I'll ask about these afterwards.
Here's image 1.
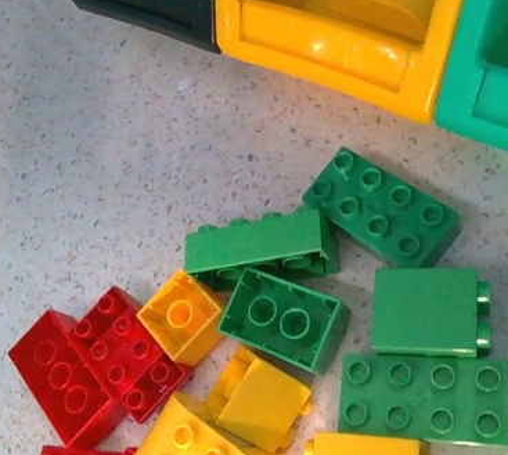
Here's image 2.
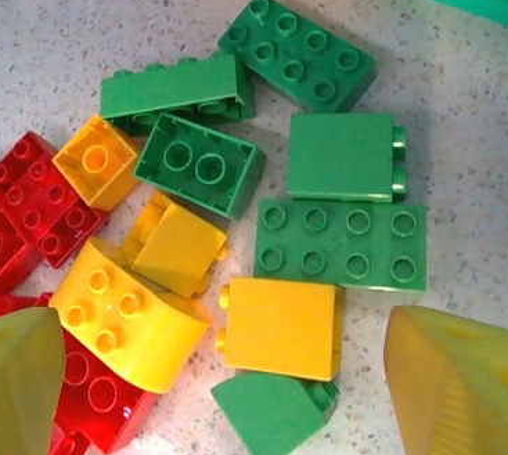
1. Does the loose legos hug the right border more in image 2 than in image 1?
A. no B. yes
A
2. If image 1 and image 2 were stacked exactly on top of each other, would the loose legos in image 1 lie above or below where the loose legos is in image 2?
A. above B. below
B
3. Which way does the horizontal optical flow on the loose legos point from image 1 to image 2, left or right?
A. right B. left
B
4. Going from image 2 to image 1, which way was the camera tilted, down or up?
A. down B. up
B
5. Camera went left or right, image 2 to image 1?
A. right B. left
B
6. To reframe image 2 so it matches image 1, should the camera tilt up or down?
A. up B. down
A
